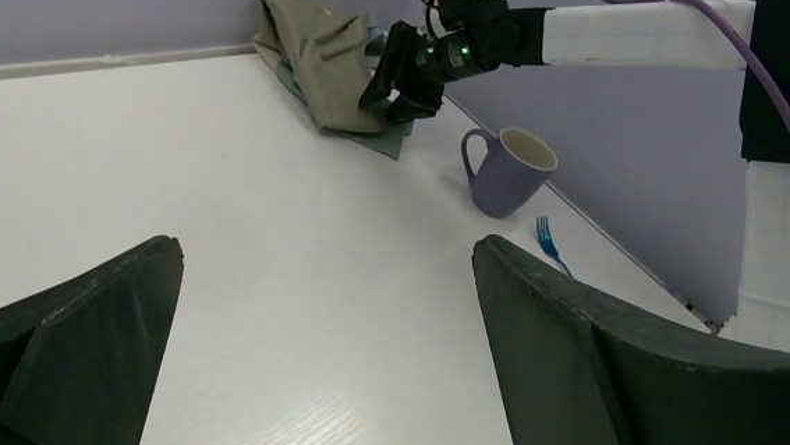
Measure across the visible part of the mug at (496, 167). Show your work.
Real size ≈ 11.0 cm
Edge pixels: (471, 193), (530, 134)
Apparent size = √((530 - 471)² + (193 - 134)²) = 83 px
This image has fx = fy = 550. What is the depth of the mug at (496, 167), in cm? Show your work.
Depth = focal length × real size / apparent size = 550 × 11.0 / 83 = 72.9 cm
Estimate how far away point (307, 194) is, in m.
0.632
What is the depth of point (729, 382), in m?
0.050
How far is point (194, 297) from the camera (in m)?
0.480
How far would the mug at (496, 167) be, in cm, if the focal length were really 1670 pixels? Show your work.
Depth = focal length × real size / apparent size = 1670 × 11.0 / 83 = 221.3 cm
